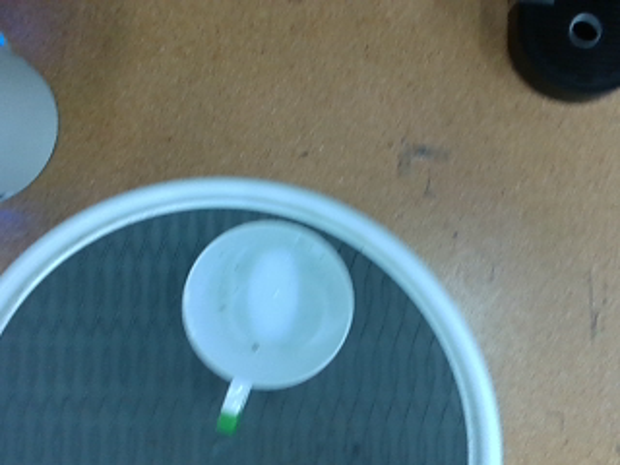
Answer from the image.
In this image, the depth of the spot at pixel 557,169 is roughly 528 mm.
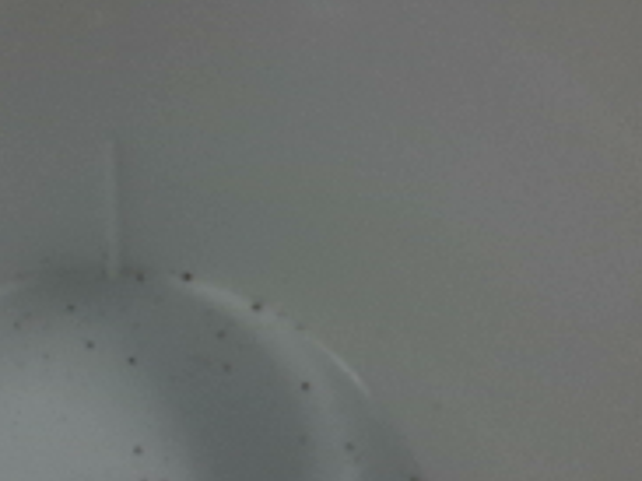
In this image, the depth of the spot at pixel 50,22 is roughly 85 mm.
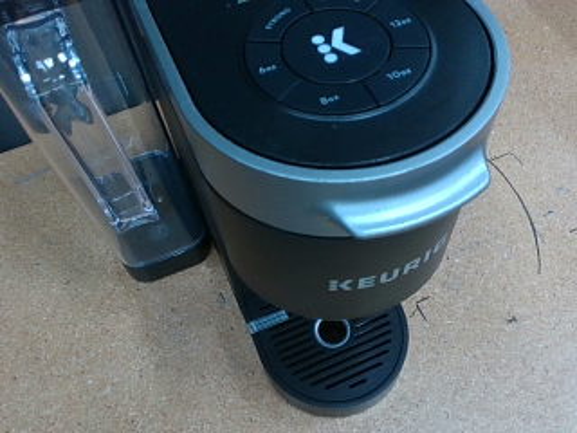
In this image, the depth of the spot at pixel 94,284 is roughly 494 mm.
